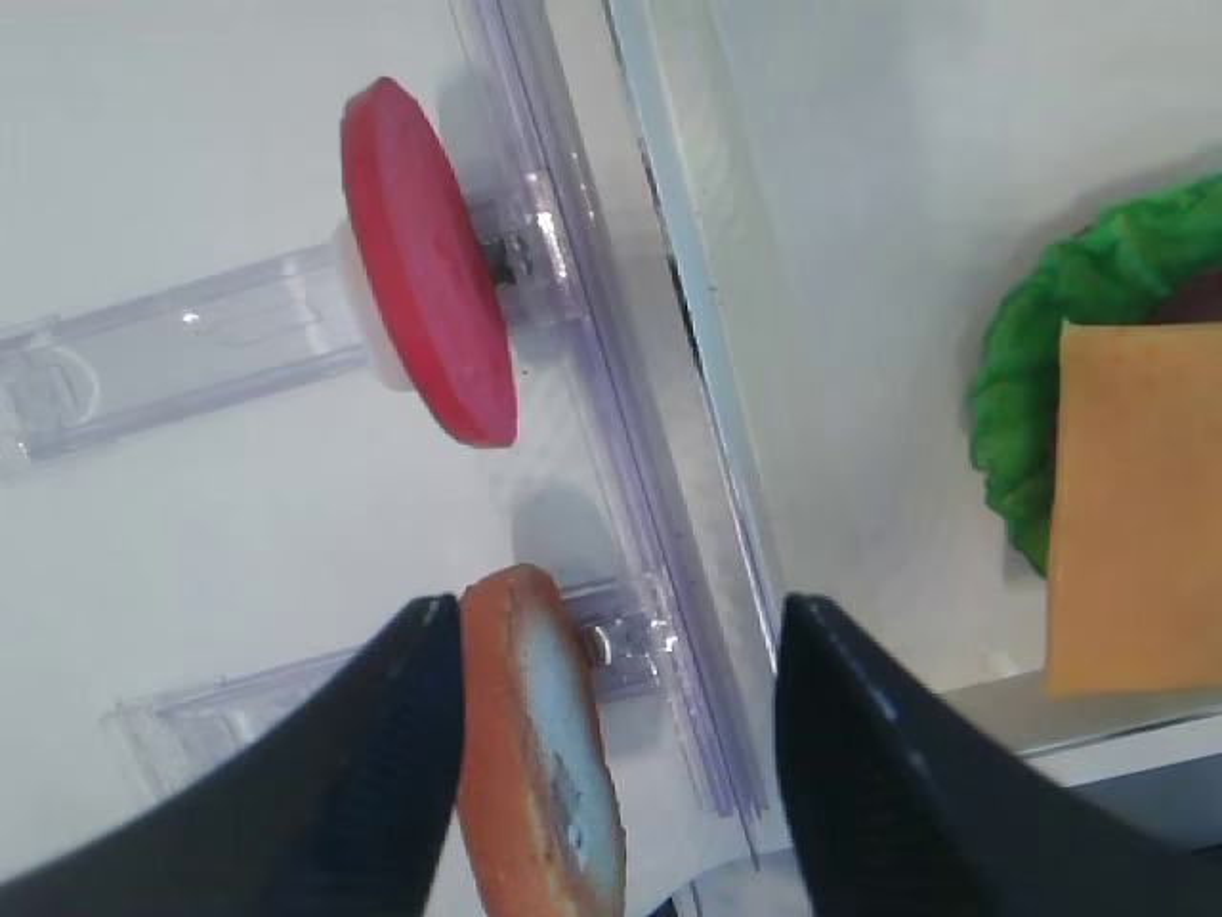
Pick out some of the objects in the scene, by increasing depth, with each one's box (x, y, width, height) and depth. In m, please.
- red toy tomato slice: [342, 78, 175, 369]; 0.176 m
- brown toy bread slice: [458, 565, 168, 352]; 0.184 m
- orange square toy cheese: [1046, 325, 176, 370]; 0.216 m
- green toy lettuce: [970, 176, 252, 399]; 0.225 m
- white tray: [609, 0, 613, 783]; 0.244 m

